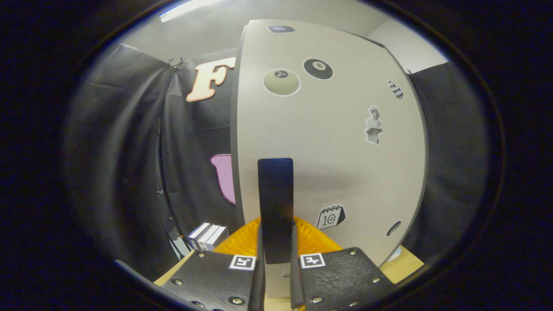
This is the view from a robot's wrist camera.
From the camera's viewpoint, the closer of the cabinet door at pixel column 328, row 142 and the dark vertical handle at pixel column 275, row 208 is the dark vertical handle.
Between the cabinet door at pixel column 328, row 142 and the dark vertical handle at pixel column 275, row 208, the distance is 10 centimeters.
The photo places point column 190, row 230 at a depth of 62 centimeters.
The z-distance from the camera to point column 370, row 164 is 17 centimeters.
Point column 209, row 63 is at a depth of 61 centimeters.
